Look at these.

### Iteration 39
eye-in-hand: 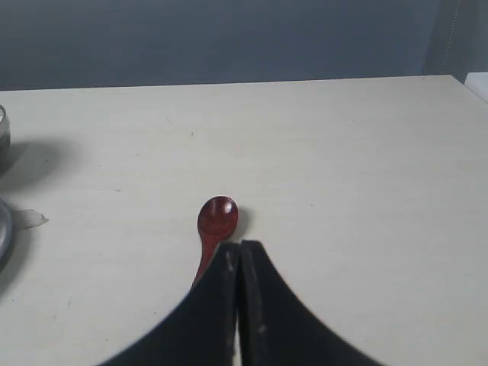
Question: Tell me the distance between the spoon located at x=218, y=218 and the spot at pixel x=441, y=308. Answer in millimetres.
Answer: 199


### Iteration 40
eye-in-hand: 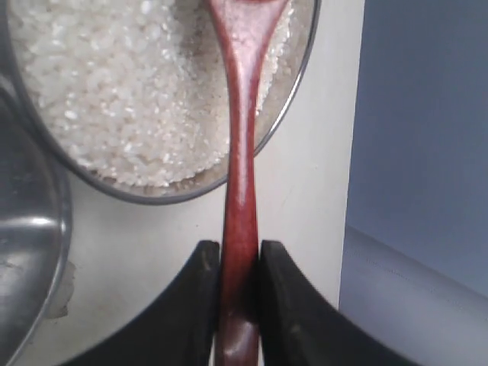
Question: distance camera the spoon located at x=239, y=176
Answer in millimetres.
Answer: 107

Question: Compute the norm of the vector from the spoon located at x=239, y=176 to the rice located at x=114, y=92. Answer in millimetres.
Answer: 45

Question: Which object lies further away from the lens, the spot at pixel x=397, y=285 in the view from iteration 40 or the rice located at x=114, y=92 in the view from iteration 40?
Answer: spot at pixel x=397, y=285 in the view from iteration 40

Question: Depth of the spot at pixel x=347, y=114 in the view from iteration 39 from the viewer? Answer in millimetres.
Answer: 555

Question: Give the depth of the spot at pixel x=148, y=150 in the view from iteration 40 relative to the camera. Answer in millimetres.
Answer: 129

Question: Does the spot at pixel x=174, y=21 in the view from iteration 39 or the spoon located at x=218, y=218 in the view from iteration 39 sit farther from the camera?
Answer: spot at pixel x=174, y=21 in the view from iteration 39

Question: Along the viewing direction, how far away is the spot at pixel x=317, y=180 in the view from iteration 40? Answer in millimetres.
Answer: 417

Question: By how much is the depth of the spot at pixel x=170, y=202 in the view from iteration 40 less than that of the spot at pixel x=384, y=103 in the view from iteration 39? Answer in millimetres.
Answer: 439

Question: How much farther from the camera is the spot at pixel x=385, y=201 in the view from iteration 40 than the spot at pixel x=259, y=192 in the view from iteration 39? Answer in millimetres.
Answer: 472

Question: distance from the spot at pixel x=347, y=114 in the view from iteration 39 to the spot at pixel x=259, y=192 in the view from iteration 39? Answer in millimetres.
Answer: 219

